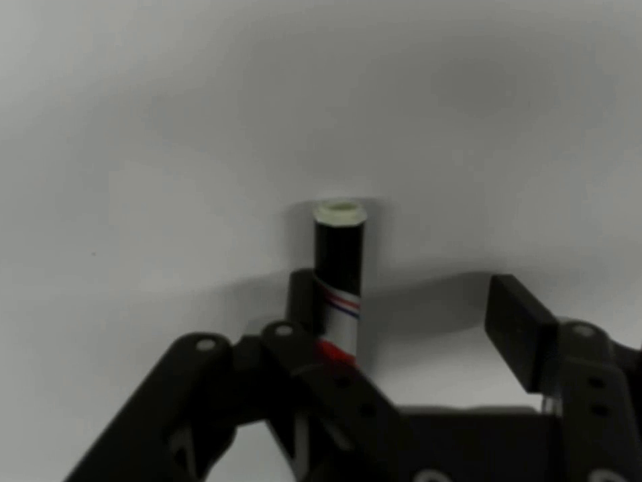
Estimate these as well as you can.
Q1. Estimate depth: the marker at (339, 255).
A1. 14.8 centimeters

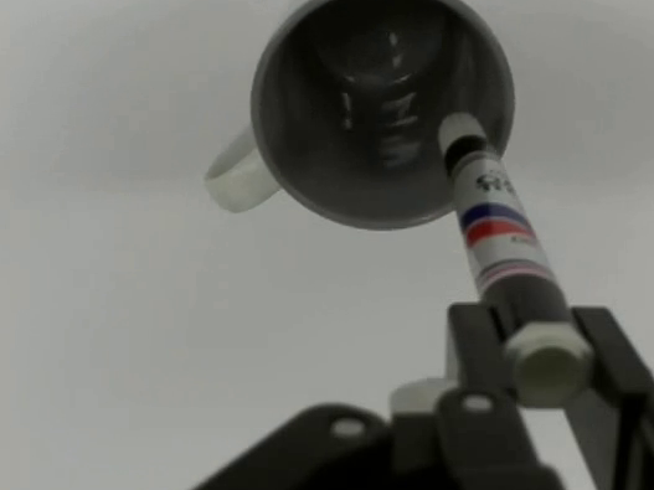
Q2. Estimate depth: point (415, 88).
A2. 38.3 centimeters

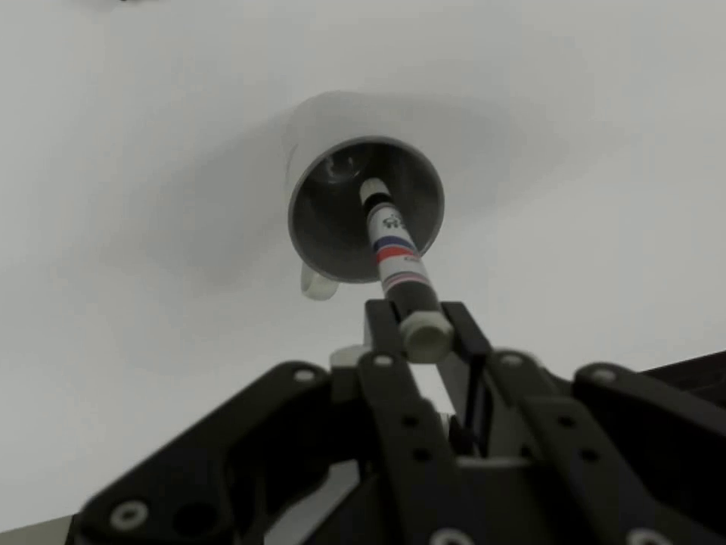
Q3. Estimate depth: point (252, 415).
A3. 10.5 centimeters

